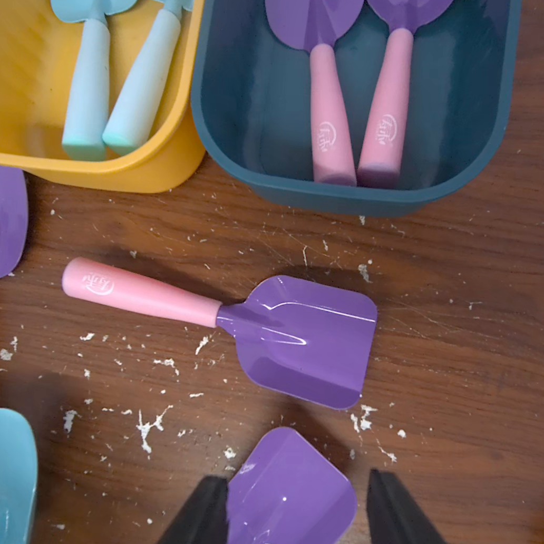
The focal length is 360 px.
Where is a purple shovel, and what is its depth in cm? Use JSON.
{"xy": [313, 6], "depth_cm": 25.1}
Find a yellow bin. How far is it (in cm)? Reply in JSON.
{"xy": [3, 51], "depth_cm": 25.2}
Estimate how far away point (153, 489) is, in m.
0.24
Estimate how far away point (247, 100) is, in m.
0.25
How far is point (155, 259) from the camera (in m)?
0.27
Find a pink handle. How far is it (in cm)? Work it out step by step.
Location: (95, 282)
Endpoints: (64, 273), (216, 317)
Span in the image = √((216 - 64)² + (317 - 273)²) = 158 px
Real span ≈ 10.3 cm
Depth = focal length · real span / span in the image = 360 · 10.3 / 158 = 23.5 cm
